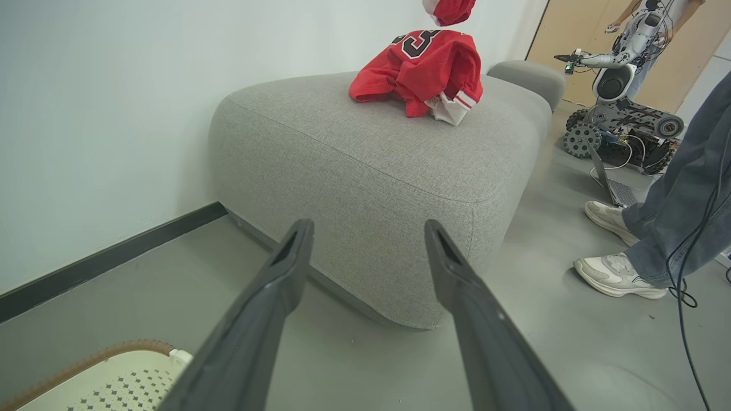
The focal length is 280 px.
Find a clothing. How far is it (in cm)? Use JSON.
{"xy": [422, 72], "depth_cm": 41.9}
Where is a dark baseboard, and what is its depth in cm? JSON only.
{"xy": [189, 221], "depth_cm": 64.2}
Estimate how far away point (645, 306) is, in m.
0.70
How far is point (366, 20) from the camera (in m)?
0.79
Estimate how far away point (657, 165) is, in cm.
141.8
